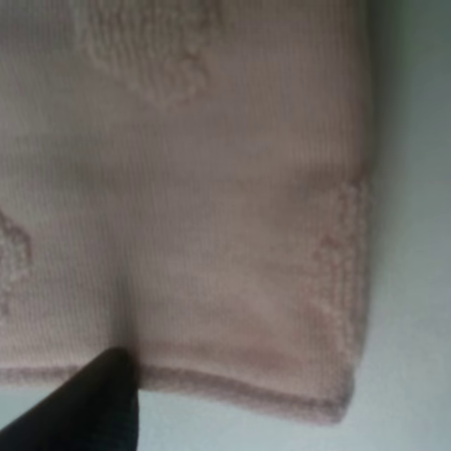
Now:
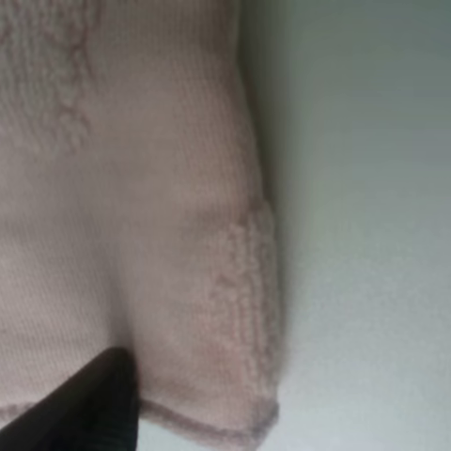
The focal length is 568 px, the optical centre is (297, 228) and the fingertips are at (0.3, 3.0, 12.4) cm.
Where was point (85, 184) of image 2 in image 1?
[192, 136]
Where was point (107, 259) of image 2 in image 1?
[201, 218]
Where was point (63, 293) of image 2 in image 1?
[148, 251]
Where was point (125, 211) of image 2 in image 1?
[229, 168]
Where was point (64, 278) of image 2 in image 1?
[152, 235]
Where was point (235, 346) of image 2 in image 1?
[334, 311]
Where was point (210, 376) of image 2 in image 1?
[305, 341]
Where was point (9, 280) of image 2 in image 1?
[96, 232]
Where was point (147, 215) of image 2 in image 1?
[254, 172]
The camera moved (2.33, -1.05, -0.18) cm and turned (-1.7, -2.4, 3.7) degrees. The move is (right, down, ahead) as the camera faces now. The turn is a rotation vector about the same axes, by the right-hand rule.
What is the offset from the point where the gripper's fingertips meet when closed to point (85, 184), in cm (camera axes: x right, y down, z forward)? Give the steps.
Same point in image 1: (192, 136)
Lens distortion: small
With the camera's turn undone = (192, 136) rotated by (1.7, 2.4, -3.7) degrees = (210, 126)
Disparity in x = 210 - 85 = 125 px
Pixels from centre = 210 - 297 = -87 px
Depth = (focal length * move right - pixels from centre * move ahead) / disparity = (568 * 2.33 - (-87) * (-0.18)) / 125 = (1323.44 - 15.66) / 125 = 1307.78 / 125 = 10.5 cm
Right of the camera = (x - centre x) * depth / focal length = (85 - 297) * 10.5 / 568 = -3.9 cm
Down from the camera = (y - centre y) * depth / focal length = (184 - 228) * 10.5 / 568 = -0.8 cm
From the fingertips = (right, down, depth) - fingertips = (-3.9, -0.8, 10.5) - (0.3, 3.0, 12.4) = (-4.2, -3.8, -1.9) cm
Between the fingers? no
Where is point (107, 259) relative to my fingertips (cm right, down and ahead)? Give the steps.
Same point in image 1: (201, 218)
Lens distortion: small
With the camera's turn undone = (201, 218) rotated by (1.7, 2.4, -3.7) degrees = (224, 207)
Disparity in x = 224 - 107 = 117 px
Pixels from centre = 224 - 297 = -73 px
Depth = (focal length * move right - pixels from centre * move ahead) / disparity = (568 * 2.33 - (-73) * (-0.18)) / 117 = (1323.44 - 13.14) / 117 = 1310.3 / 117 = 11.2 cm
Right of the camera = (x - centre x) * depth / focal length = (107 - 297) * 11.2 / 568 = -3.7 cm
Down from the camera = (y - centre y) * depth / focal length = (259 - 228) * 11.2 / 568 = 0.6 cm
From the fingertips = (right, down, depth) - fingertips = (-3.7, 0.6, 11.2) - (0.3, 3.0, 12.4) = (-4.0, -2.4, -1.2) cm
Between the fingers? no
